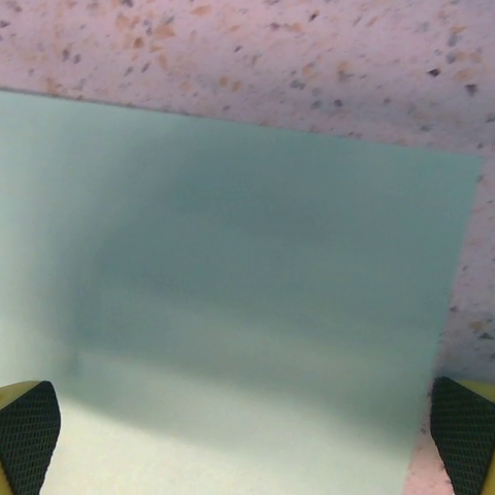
Prompt: To line the hand up with the paper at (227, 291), how far left or right, and how far up or down?
Response: Left 0.4cm, up 2.0cm

Prompt: How far must the jaws travel forward to reach the level of the paper?
Response: ~1.6cm

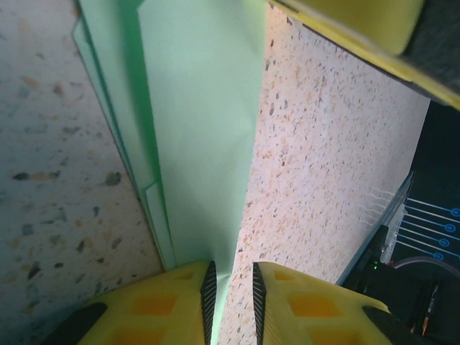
Prompt: To line the hand up with the green paper at (203, 44), how far left or right, and how far up or down?
Response: Left 0.8cm, up 6.9cm

Prompt: How far must the jaws travel forward to reach the level of the green paper at (203, 44)?
Response: ~0.9cm

